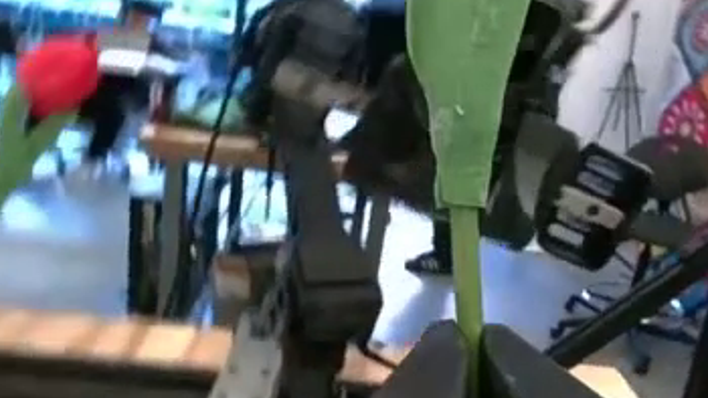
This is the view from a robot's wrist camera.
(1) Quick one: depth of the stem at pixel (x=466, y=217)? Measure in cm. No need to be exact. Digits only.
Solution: 10
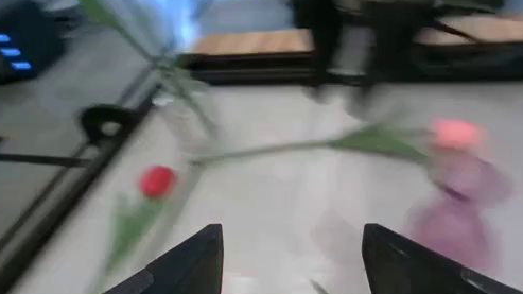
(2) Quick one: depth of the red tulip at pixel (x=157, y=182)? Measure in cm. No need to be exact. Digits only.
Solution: 41
